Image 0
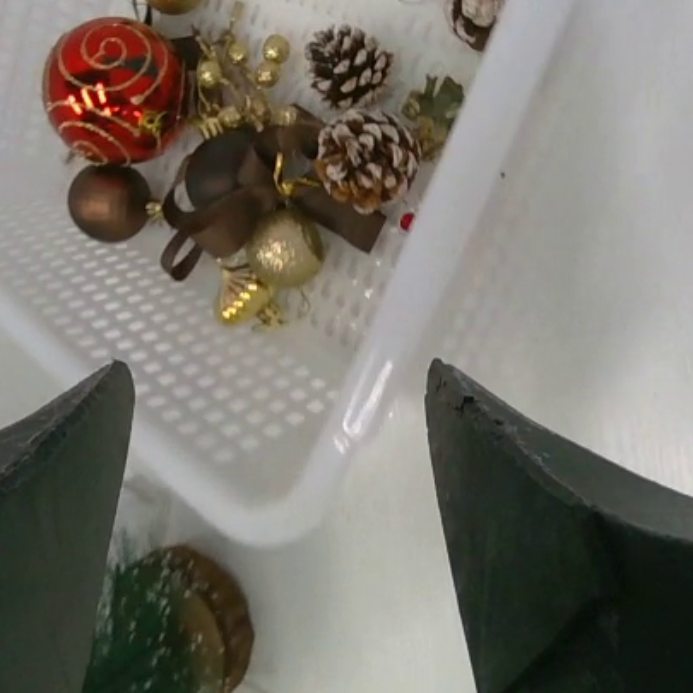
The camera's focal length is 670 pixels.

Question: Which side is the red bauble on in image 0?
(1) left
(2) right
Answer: 1

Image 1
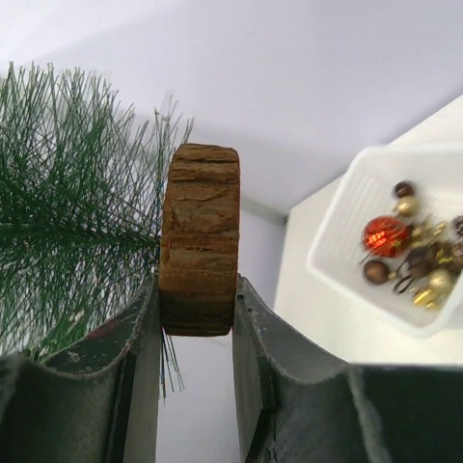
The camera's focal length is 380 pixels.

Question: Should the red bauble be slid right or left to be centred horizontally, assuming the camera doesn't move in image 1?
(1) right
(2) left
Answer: 2

